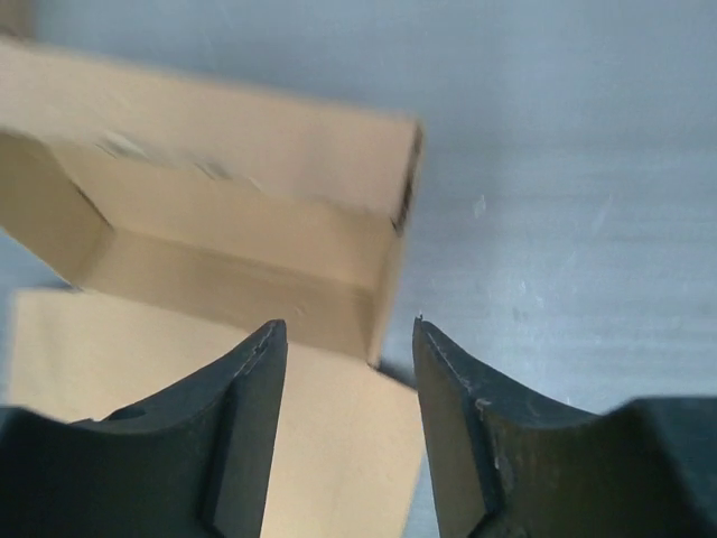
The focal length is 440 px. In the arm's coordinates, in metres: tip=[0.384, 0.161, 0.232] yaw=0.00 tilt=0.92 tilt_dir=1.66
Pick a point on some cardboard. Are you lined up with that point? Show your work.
Cardboard: at (91, 352)
Spot straight below the gripper: (379, 306)
Offset right in the image ≈ -0.260 m
Offset up in the image ≈ -0.044 m
Image right, in the arm's axes = (cos(yaw), sin(yaw)) = (cos(0.00), sin(0.00)) = (1.000, 0.000)
Image up, in the arm's axes = (-sin(yaw), cos(yaw)) = (0.000, 1.000)
Move = offset right × image right + offset up × image up = -0.260 × (1.000, 0.000) + (-0.044) × (0.000, 1.000) = (-0.260, -0.044) m
Target = tip + move = (0.384, 0.161) + (-0.260, -0.044) = (0.124, 0.117) m
Length of the move = √((-0.260)² + (-0.044)²) = 0.264 m
Lined up (within 0.02 m)? 0.264 ≥ 0.02, so no
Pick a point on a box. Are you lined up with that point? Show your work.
Box: at (205, 251)
Spot straight below the gripper: (379, 306)
Offset right in the image ≈ -0.147 m
Offset up in the image ≈ 0.045 m
Image right, in the arm's axes = (cos(yaw), sin(yaw)) = (cos(0.00), sin(0.00)) = (1.000, 0.000)
Image up, in the arm's axes = (-sin(yaw), cos(yaw)) = (0.000, 1.000)
Move = offset right × image right + offset up × image up = -0.147 × (1.000, 0.000) + 0.045 × (0.000, 1.000) = (-0.147, 0.045) m
Target = tip + move = (0.384, 0.161) + (-0.147, 0.045) = (0.237, 0.206) m
Length of the move = √((-0.147)² + 0.045²) = 0.154 m
Lined up (within 0.02 m)? 0.154 ≥ 0.02, so no
